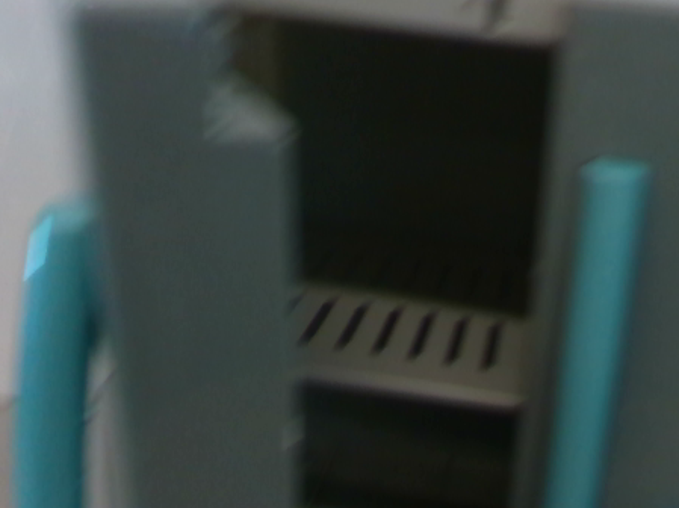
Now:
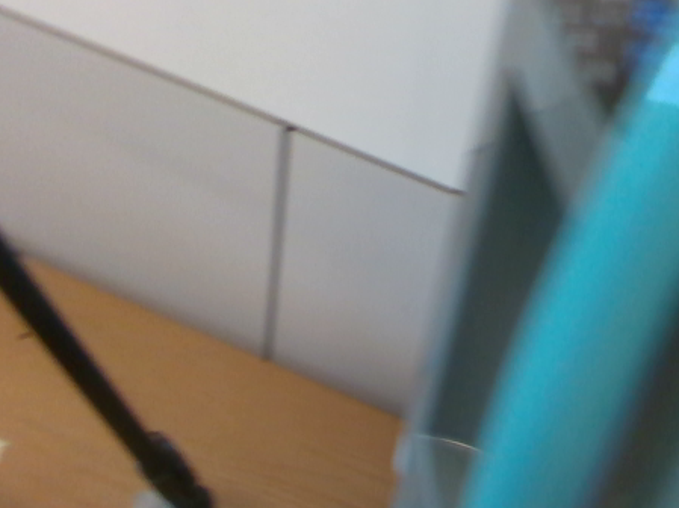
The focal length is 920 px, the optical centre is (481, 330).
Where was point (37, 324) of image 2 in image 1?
out of view
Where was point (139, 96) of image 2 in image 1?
out of view
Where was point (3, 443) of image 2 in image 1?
out of view
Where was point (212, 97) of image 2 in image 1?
out of view
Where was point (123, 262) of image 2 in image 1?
out of view
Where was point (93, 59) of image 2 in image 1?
out of view
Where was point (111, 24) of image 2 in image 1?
out of view
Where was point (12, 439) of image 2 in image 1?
out of view
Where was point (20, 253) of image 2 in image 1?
out of view
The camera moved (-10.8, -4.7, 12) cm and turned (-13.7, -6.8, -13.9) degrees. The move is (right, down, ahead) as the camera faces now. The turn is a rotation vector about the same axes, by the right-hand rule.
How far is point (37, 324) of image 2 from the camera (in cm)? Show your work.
In image 1: out of view, so can't triangulate
Estimated depth ≈ 39.8 cm
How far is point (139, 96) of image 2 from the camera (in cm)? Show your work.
In image 1: out of view, so can't triangulate
Estimated depth ≈ 59.9 cm
